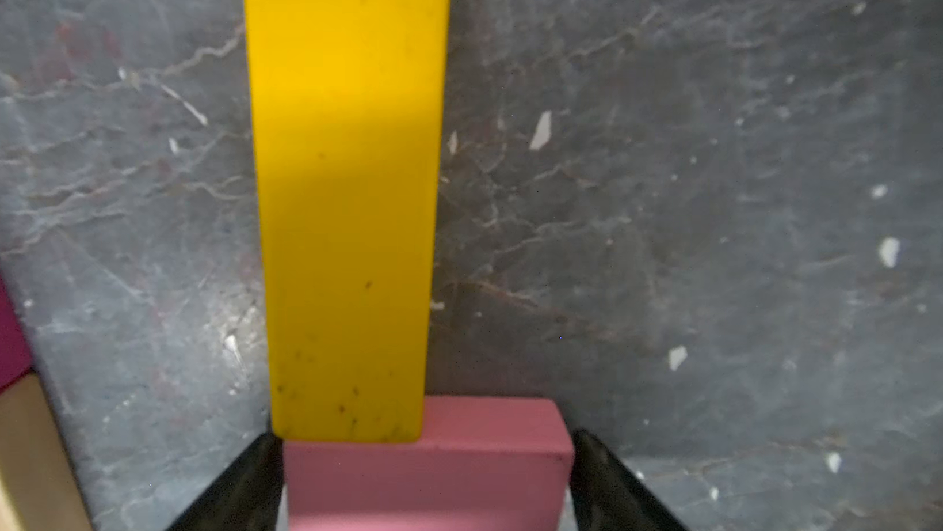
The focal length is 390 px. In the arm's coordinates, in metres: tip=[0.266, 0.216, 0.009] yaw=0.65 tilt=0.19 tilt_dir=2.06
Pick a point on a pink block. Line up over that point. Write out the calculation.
Pink block: at (426, 486)
Going straight down, the gripper lands at: (437, 450)
Offset right in the picture ≈ -0.003 m
Offset up in the picture ≈ 0.004 m
Picture right, in the arm's axes = (cos(yaw), sin(yaw)) = (cos(0.65), sin(0.65)) = (0.796, 0.605)
Picture up, in the arm's axes = (-sin(yaw), cos(yaw)) = (-0.605, 0.796)
Move = offset right · picture right + offset up · picture up = -0.003 · (0.796, 0.605) + 0.004 · (-0.605, 0.796) = (-0.005, 0.001) m
New position = tip + move = (0.266, 0.216) + (-0.005, 0.001) = (0.261, 0.217) m
Length of the move = √((-0.005)² + 0.001²) = 0.005 m
Lined up before the move (within 0.02 m)? 0.005 < 0.02, so yes
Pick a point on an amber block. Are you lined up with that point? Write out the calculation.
Amber block: at (346, 152)
Going straight down, the gripper lands at: (437, 450)
Offset right in the picture ≈ -0.016 m
Offset up in the picture ≈ 0.069 m
Picture right, in the arm's axes = (cos(yaw), sin(yaw)) = (cos(0.65), sin(0.65)) = (0.796, 0.605)
Picture up, in the arm's axes = (-sin(yaw), cos(yaw)) = (-0.605, 0.796)
Move = offset right · picture right + offset up · picture up = -0.016 · (0.796, 0.605) + 0.069 · (-0.605, 0.796) = (-0.054, 0.045) m
New position = tip + move = (0.266, 0.216) + (-0.054, 0.045) = (0.212, 0.261) m
Length of the move = √((-0.054)² + 0.045²) = 0.070 m
Lined up (within 0.02 m)? 0.070 ≥ 0.02, so no
